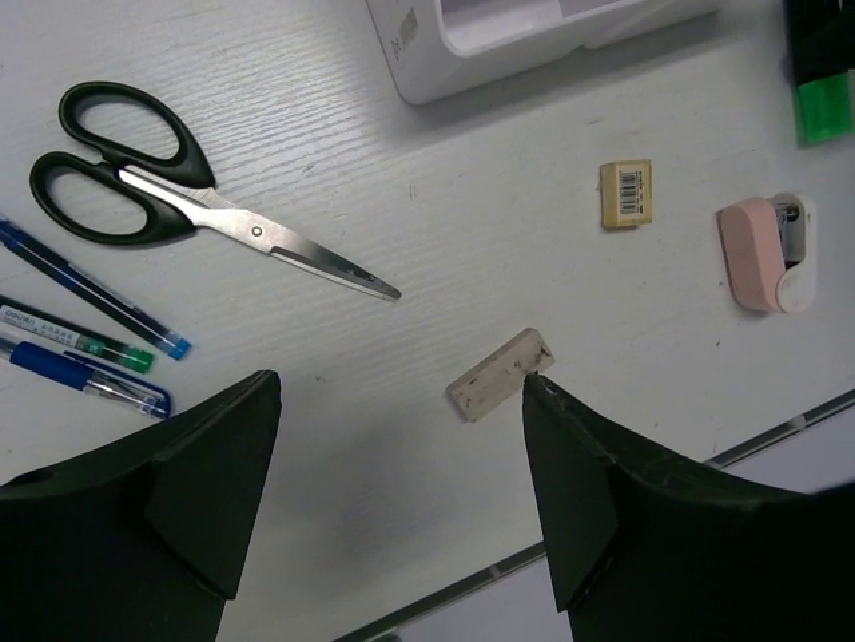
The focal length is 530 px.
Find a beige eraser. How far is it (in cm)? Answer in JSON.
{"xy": [497, 377], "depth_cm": 26.1}
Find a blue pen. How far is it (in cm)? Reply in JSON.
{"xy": [70, 368], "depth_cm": 21.8}
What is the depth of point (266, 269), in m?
0.238
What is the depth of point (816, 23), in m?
0.276
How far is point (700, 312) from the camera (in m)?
0.299
